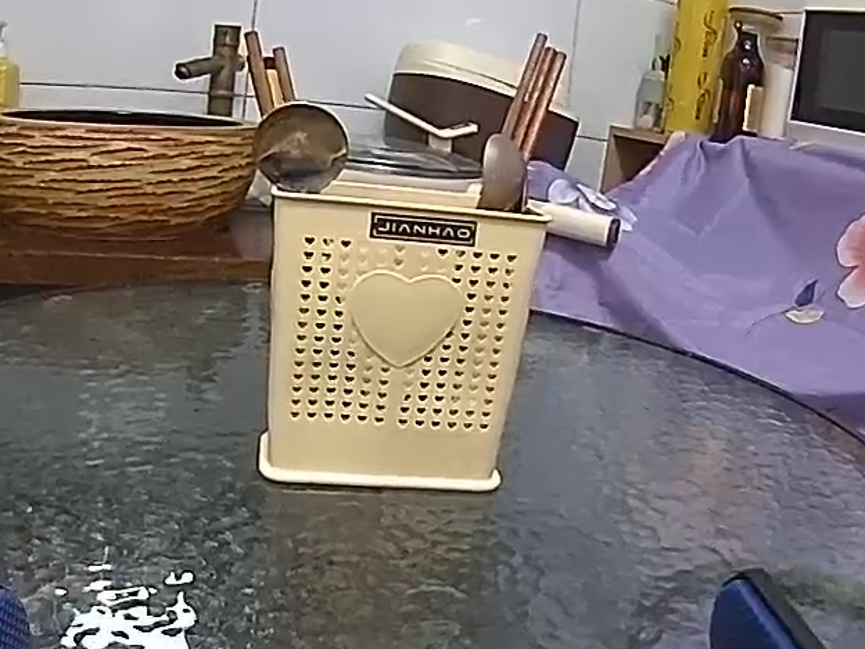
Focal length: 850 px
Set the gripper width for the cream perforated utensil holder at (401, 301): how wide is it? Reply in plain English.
To fit around the cream perforated utensil holder at (401, 301), the fingers should spread 5.2 in.
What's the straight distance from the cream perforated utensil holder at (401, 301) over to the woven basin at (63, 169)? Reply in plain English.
Going straight from the cream perforated utensil holder at (401, 301) to the woven basin at (63, 169) covers 25.9 in.
